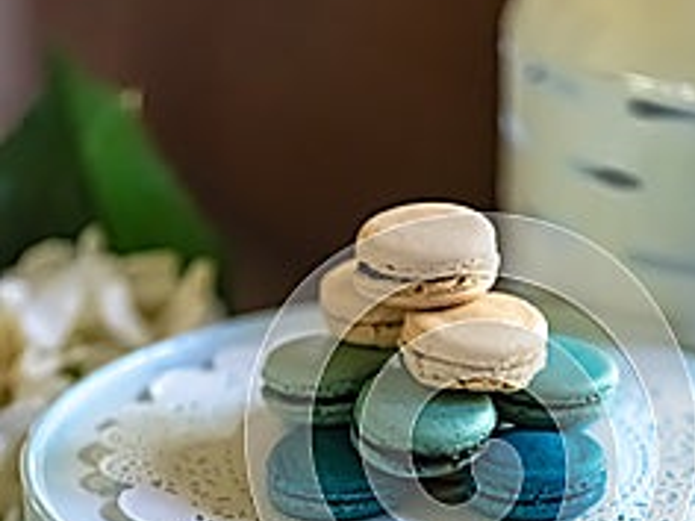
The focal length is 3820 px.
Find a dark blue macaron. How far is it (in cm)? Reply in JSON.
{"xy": [540, 475], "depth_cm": 119.1}
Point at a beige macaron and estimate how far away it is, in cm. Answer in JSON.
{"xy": [475, 345], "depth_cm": 119.3}
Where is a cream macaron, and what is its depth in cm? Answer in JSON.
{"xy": [425, 254], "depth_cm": 121.0}
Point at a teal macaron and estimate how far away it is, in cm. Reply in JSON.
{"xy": [419, 425], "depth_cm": 118.7}
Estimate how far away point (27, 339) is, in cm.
137.4
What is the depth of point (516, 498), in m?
1.192
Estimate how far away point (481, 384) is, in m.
1.195
